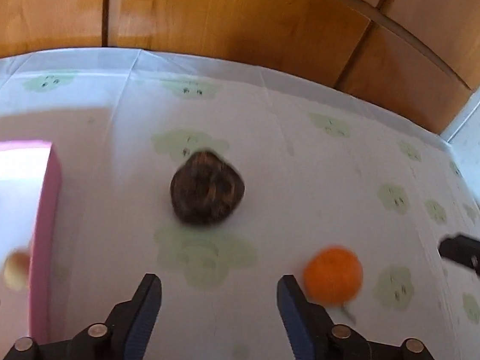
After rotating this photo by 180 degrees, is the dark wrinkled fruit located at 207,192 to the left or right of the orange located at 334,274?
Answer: right
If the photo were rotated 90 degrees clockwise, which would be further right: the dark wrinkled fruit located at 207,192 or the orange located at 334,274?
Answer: the dark wrinkled fruit
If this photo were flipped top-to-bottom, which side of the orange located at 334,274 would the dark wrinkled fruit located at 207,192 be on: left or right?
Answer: left
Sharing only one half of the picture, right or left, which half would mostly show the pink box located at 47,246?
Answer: left
